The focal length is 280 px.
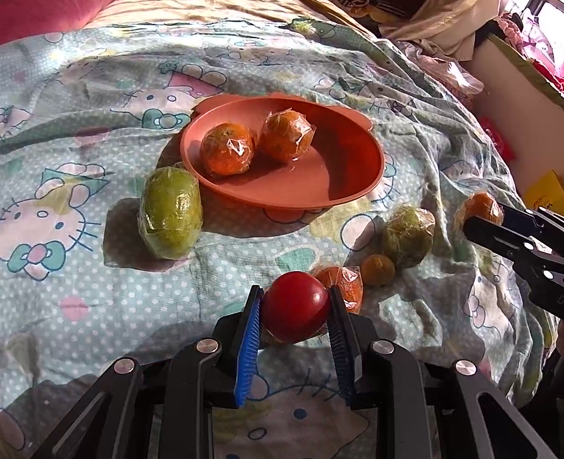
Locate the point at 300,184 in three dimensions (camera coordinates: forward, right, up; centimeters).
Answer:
(21.1, 1.4, 3.5)

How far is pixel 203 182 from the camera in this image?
0.558 ft

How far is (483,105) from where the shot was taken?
119.0 centimetres

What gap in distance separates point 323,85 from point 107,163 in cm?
26.4

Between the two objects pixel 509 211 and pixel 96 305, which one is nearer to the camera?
pixel 96 305

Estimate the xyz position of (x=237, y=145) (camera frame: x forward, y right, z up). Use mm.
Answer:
(185, -31, 58)

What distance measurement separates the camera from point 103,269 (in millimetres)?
140

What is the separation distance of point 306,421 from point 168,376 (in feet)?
0.322

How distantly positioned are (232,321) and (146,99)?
8.66 inches

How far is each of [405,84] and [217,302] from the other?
41.7cm

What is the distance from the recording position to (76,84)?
21.5 cm

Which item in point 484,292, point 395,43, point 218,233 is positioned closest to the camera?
point 218,233

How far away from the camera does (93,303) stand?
12.7 centimetres

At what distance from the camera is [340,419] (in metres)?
0.127

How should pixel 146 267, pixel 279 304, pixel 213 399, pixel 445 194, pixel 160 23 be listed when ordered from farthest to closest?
1. pixel 160 23
2. pixel 445 194
3. pixel 146 267
4. pixel 279 304
5. pixel 213 399

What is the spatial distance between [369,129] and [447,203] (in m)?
0.117

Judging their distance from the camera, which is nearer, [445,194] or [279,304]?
[279,304]

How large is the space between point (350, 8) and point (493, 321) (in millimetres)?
1574

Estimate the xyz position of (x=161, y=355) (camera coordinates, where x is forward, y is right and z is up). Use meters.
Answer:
(0.127, -0.065, -0.067)

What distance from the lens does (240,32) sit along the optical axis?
380 millimetres

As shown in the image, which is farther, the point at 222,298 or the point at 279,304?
the point at 222,298

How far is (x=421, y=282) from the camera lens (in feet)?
0.628

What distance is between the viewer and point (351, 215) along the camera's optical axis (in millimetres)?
203
